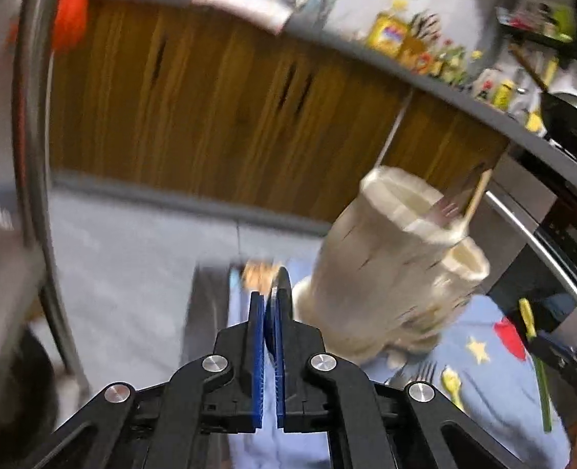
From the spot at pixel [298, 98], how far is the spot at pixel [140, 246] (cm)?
70.4
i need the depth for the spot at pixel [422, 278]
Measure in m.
0.203
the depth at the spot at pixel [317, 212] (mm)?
1264
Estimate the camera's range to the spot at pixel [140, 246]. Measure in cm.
95.4
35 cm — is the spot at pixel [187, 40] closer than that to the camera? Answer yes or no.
no
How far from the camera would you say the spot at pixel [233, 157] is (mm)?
1043
